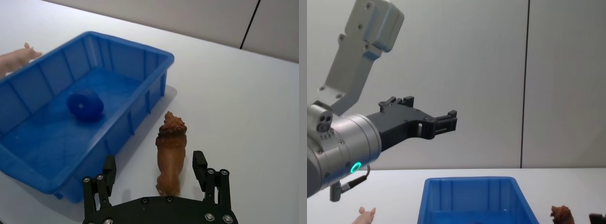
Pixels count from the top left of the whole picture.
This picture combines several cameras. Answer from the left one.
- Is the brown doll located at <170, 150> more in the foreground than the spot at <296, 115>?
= yes
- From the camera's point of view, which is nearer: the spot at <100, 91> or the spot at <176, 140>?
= spot at <176, 140>
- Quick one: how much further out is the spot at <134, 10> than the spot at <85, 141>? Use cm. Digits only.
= 26
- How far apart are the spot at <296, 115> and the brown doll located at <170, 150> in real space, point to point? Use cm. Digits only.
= 24
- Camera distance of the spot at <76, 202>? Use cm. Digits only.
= 20
